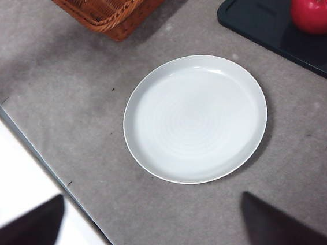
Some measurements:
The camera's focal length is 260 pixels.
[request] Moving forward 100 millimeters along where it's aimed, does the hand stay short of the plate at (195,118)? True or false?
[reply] True.
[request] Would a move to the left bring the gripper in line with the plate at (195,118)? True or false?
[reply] False.
